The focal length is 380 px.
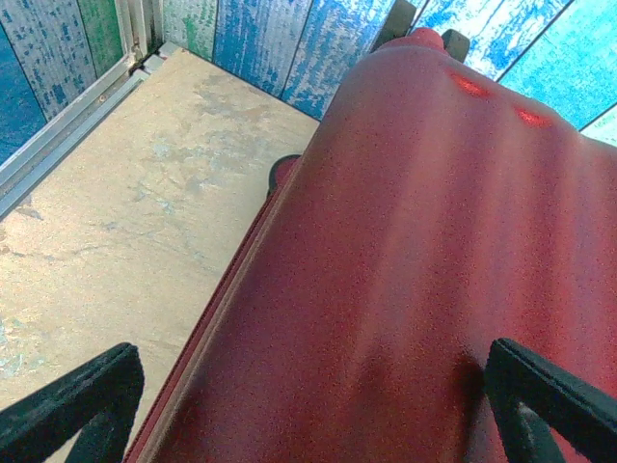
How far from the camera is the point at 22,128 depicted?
363mm

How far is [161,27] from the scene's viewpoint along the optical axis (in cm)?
43.6

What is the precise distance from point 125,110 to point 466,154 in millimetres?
356

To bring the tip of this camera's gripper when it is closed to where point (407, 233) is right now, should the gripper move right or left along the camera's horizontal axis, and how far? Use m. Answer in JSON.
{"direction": "right", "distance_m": 0.028}

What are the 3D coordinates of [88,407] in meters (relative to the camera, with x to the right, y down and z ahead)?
(-0.044, 0.035, 0.074)

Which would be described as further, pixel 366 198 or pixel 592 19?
pixel 592 19

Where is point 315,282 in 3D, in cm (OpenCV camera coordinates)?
(0.1, 1.3, 9.8)

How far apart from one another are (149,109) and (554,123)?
14.21 inches

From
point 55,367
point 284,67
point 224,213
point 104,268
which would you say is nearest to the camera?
point 55,367

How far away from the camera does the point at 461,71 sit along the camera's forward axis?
152 mm

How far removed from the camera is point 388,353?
94 millimetres

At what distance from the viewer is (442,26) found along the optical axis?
0.333 metres

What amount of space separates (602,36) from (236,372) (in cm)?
37.6

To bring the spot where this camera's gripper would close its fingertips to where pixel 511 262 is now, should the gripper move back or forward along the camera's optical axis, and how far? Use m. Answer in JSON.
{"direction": "forward", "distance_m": 0.021}

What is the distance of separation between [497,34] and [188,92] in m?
0.307

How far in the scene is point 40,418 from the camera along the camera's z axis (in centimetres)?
6.2

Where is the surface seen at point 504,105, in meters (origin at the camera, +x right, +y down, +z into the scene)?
(0.078, -0.051, 0.149)

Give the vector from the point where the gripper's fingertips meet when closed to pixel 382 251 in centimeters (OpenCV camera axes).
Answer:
(2.0, -2.8, 1.0)

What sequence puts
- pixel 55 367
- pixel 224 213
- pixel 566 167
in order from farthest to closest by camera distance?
pixel 224 213, pixel 55 367, pixel 566 167

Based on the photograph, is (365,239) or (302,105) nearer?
(365,239)

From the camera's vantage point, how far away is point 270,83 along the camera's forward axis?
1.473 feet

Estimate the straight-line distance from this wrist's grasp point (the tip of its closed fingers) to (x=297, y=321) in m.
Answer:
0.012

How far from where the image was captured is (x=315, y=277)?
98 mm

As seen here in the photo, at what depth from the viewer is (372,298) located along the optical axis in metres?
0.099

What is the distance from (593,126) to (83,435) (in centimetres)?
44.3

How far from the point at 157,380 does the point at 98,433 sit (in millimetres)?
229

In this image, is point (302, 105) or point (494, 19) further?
point (302, 105)
